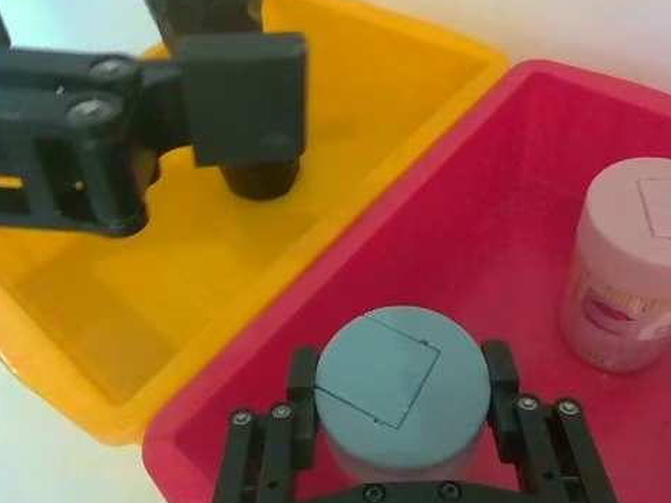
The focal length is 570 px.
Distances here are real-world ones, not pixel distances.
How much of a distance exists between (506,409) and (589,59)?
0.202m

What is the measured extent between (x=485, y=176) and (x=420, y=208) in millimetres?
50

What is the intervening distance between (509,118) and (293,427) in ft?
0.568

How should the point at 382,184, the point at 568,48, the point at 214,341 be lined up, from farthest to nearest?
the point at 568,48 → the point at 382,184 → the point at 214,341

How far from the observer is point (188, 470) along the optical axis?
0.167 metres

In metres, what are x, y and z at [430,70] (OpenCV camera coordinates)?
(0.048, -0.091, 0.281)

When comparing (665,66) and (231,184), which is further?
(231,184)

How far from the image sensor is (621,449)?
0.211m

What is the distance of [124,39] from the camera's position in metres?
0.433

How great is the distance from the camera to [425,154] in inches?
8.99

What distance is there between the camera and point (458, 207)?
25.1 centimetres

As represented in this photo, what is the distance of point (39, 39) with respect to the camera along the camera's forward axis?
0.456m

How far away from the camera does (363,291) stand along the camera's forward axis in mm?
221

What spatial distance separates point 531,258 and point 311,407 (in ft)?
0.495

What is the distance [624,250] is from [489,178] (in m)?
0.103

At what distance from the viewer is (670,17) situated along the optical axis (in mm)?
236

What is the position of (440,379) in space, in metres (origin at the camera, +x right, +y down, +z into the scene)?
(0.029, 0.035, 0.154)

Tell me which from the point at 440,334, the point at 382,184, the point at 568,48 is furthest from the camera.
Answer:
the point at 568,48

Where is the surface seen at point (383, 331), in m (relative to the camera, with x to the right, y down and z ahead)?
(0.014, 0.023, 0.163)

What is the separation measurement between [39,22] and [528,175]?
0.412 meters

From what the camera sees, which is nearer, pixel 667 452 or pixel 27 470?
pixel 667 452

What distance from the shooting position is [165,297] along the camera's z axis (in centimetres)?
28.7

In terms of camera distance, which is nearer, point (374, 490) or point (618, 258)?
point (374, 490)
